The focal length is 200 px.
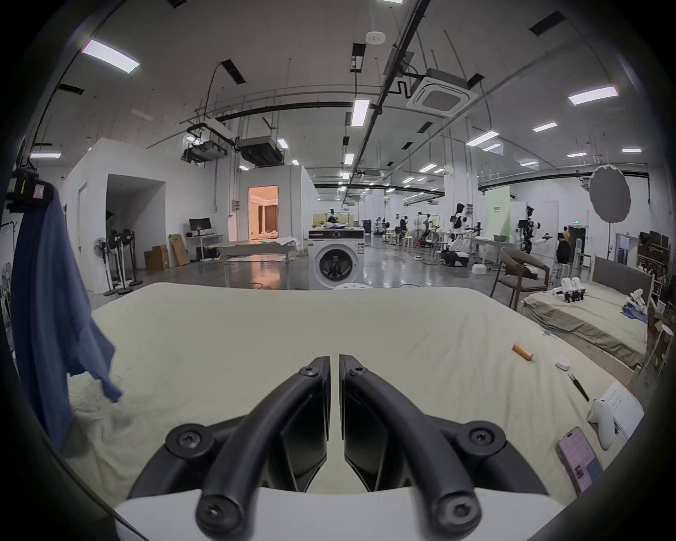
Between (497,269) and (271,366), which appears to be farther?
(497,269)

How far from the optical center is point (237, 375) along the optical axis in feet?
1.227

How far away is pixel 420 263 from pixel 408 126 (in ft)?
20.083

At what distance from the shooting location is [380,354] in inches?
18.67

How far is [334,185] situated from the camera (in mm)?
7553

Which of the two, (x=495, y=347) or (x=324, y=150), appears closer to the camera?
(x=495, y=347)

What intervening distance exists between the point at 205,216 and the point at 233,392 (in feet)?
23.528

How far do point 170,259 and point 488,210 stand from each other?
349.80 inches

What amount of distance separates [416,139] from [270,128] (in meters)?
6.526

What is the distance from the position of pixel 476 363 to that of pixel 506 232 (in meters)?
5.215

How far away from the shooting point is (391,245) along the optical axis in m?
7.782

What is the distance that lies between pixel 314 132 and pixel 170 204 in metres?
6.519

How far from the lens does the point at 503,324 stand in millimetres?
559

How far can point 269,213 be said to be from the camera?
6.964 m

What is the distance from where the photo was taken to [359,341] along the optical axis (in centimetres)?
53.9

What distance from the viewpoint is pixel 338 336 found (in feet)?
1.847

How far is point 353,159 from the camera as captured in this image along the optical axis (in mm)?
7612

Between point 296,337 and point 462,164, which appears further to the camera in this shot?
point 462,164

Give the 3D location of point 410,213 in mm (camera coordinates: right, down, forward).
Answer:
(3074, -2419, 7940)

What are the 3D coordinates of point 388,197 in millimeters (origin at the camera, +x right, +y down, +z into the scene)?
(2107, -3081, 7827)

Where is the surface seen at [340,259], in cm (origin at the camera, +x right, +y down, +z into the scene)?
(2.5, -12.9, 224.2)

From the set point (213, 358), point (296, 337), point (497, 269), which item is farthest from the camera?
point (497, 269)

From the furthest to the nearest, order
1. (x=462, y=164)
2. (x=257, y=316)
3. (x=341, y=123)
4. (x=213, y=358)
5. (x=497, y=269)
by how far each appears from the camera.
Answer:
(x=341, y=123), (x=462, y=164), (x=497, y=269), (x=257, y=316), (x=213, y=358)
